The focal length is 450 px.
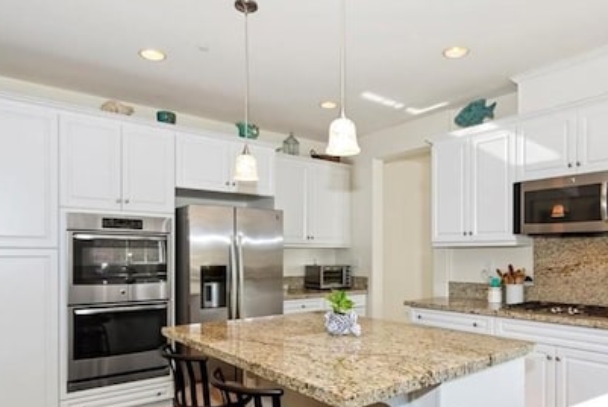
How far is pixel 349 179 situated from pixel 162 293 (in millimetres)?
2567

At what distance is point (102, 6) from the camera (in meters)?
2.71

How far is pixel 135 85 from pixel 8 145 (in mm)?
1033

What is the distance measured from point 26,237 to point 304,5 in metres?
2.41

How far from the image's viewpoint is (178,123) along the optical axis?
460 centimetres

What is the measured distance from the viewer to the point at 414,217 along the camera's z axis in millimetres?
5193

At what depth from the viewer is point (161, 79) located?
3.74m

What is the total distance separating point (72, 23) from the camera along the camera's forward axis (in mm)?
2898

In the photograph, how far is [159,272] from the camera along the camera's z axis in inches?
147

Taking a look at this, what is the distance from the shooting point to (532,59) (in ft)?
10.3

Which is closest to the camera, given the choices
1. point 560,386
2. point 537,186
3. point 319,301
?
point 560,386

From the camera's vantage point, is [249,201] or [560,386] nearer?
[560,386]

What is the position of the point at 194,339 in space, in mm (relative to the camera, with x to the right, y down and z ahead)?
(-507, 646, 2122)

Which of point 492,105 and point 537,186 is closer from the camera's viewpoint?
point 537,186

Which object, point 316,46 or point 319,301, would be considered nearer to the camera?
point 316,46

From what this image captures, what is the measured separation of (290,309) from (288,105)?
192cm

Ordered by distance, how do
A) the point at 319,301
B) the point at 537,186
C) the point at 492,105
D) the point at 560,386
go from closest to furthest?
1. the point at 560,386
2. the point at 537,186
3. the point at 492,105
4. the point at 319,301

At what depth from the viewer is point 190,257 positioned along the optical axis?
3.81 meters

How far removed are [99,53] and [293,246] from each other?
8.14 feet

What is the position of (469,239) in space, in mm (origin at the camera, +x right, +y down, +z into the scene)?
(1356, 296, 3563)

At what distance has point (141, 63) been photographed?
3.43 meters

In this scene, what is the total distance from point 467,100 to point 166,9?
2.54 m

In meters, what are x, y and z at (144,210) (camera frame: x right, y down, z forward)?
(-1.26, 0.07, 3.77)
